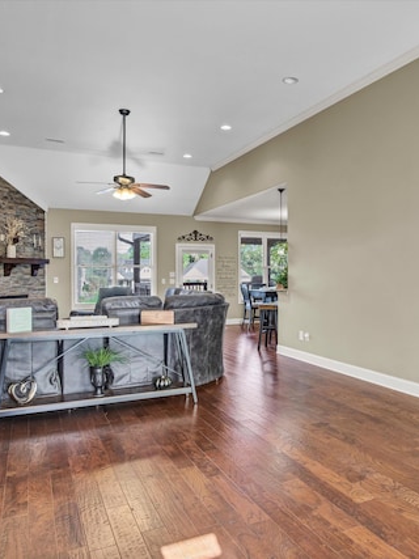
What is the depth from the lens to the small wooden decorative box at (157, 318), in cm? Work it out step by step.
Edges: (139, 317), (174, 317)
True size parallel to the image plane ≈ 32.6 cm
Apparent size = 174 - 139 = 35 px
Focal length ≈ 470 px
Depth = focal length × true size / apparent size = 470 × 32.6 / 35 = 437.8 cm
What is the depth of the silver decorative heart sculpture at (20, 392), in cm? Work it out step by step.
Edges: (8, 394), (37, 383)
True size parallel to the image plane ≈ 25.6 cm
Apparent size = √((37 - 8)² + (394 - 383)²) = 31 px
Depth = focal length × true size / apparent size = 470 × 25.6 / 31 = 388.1 cm
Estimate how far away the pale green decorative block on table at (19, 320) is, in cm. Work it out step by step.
Edges: (5, 320), (32, 320)
True size parallel to the image plane ≈ 21.4 cm
Apparent size = 32 - 5 = 27 px
Depth = focal length × true size / apparent size = 470 × 21.4 / 27 = 372.5 cm
